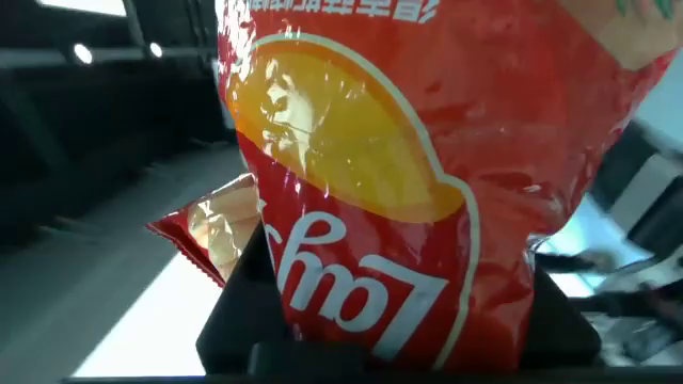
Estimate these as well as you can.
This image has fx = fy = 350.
the point at 636,206 depth value: 30.5 cm
